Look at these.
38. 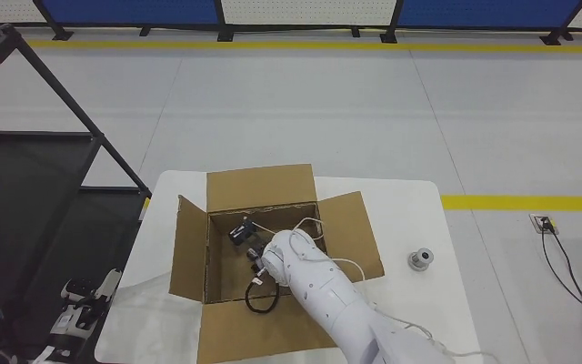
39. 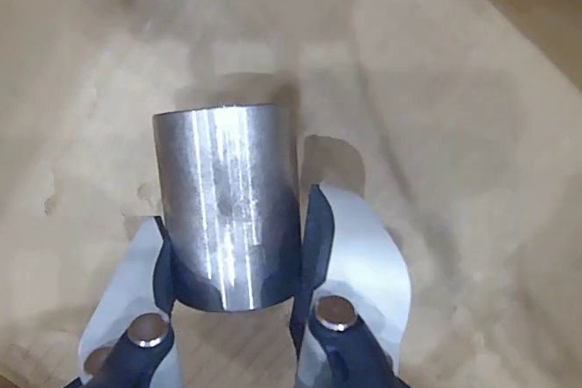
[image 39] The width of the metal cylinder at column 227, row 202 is 1.3 inches.
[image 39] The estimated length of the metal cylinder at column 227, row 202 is 1.9 inches.
